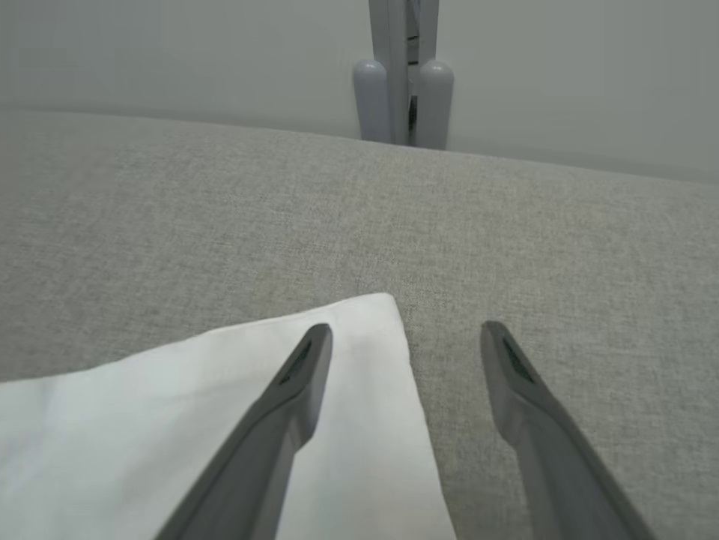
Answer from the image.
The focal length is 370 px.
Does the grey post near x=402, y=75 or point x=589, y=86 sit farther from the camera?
The grey post near x=402, y=75
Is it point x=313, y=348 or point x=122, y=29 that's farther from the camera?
Point x=122, y=29
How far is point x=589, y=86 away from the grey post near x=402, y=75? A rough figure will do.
8 inches
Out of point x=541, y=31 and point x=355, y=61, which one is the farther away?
Point x=355, y=61
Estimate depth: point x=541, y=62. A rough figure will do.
13 inches
